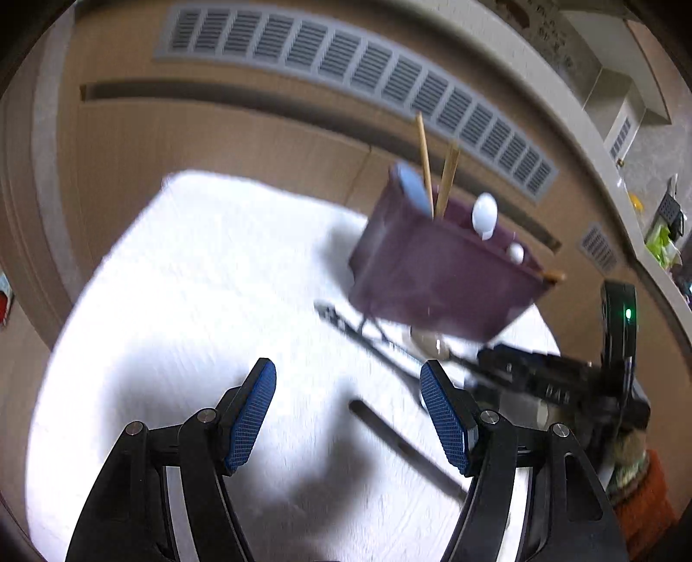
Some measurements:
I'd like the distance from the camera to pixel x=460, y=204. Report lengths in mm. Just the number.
227
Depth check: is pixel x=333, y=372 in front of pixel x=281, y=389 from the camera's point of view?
No.
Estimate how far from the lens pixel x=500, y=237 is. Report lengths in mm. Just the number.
249
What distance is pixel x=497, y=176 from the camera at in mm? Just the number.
310
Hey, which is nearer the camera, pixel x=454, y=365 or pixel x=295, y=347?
pixel x=295, y=347
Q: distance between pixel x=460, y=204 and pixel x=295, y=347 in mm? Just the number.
195
